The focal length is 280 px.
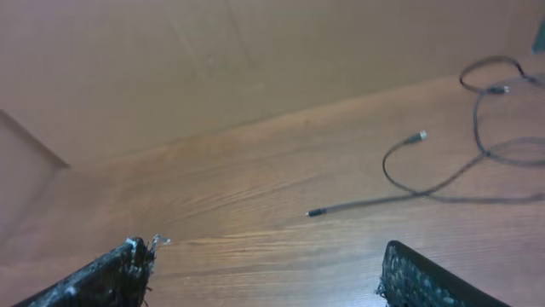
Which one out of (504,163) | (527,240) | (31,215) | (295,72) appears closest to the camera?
(527,240)

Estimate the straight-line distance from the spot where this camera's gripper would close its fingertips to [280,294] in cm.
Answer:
43.9

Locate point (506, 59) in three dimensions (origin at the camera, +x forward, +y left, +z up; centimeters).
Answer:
(67.8, -58.5, 23.0)

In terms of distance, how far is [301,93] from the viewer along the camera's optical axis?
0.78 metres

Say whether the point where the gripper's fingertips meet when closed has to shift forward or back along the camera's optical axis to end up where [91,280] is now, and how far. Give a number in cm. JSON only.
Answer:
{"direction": "back", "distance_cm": 2.8}

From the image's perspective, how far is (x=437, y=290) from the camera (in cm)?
6.5

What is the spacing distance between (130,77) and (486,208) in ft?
2.85

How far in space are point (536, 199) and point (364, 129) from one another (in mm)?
334

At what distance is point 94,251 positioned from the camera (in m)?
0.70

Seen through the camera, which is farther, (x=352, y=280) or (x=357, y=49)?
(x=357, y=49)

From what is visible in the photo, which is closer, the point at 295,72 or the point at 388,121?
the point at 388,121

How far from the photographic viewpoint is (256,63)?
0.72 meters

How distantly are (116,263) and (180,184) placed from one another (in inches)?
28.43

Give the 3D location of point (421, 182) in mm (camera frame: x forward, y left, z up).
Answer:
(533, -295, -58)

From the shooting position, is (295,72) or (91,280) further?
(295,72)

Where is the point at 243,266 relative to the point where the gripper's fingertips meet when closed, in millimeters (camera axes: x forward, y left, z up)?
(442, 51, -187)

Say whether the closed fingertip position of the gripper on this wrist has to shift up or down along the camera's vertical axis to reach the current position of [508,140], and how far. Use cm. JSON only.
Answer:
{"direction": "up", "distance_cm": 5.8}

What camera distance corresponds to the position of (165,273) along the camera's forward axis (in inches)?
22.98

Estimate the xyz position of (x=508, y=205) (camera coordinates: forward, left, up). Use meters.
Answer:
(0.454, -0.396, -0.089)

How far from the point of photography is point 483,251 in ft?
1.39

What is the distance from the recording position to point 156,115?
858 mm

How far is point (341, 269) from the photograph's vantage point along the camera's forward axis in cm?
47.4

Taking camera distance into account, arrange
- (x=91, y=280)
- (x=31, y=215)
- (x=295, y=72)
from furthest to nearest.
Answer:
(x=31, y=215) > (x=295, y=72) > (x=91, y=280)

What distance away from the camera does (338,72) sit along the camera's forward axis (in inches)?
28.69

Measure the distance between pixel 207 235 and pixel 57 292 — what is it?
584 mm

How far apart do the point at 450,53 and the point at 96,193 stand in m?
1.08

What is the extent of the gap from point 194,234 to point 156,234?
112 mm
